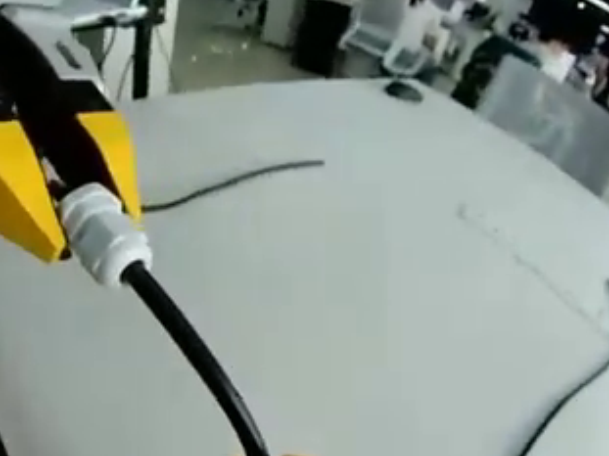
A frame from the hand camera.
Depth to the spot at (200, 261), please. Measure in inches. Just the number.

14.0

what is distance of the gland at pixel (108, 237) to the camera
Measure in inches. Just the number.

4.1

Estimate how far the spot at (427, 327) lies from the gland at pixel (108, 237) in the physical scene. Measure in inches. Just the number.

12.6

How far back from the lens is the spot at (390, 30) (inches)? Just the number.

106.6

Say the depth of the spot at (292, 247). Measure in inches. Just the number.

15.9

